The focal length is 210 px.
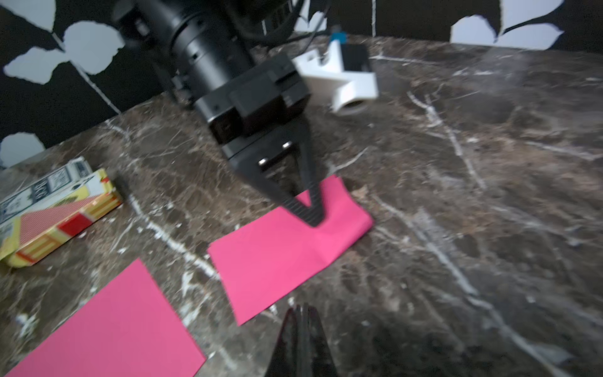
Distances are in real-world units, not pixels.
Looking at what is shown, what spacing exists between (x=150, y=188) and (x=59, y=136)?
0.383 m

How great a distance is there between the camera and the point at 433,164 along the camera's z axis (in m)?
0.202

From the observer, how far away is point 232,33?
0.154 meters

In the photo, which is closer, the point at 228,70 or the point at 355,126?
the point at 228,70

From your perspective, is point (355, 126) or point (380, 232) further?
point (355, 126)

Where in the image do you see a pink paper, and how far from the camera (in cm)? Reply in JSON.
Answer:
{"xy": [286, 254], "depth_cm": 16.9}

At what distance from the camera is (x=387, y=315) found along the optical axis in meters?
0.134

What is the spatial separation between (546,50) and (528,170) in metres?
0.243

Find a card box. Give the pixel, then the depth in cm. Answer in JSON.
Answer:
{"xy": [56, 215], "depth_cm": 23.5}

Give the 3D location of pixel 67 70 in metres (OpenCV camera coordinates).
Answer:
(-0.455, -0.226, 0.415)

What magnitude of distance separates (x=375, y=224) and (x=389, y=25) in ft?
1.503

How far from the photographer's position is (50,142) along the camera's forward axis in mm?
440

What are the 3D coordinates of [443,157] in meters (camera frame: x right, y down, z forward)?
(0.141, -0.033, 0.205)

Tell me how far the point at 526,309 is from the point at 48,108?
73.3 centimetres

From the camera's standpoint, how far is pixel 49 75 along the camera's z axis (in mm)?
404

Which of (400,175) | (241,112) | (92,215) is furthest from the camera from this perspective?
(92,215)

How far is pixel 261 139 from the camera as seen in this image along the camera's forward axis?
6.07 inches

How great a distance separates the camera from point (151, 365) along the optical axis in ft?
0.462

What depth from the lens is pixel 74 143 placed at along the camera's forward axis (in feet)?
1.308

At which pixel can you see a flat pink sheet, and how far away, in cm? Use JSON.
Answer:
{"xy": [107, 325], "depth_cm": 16.4}
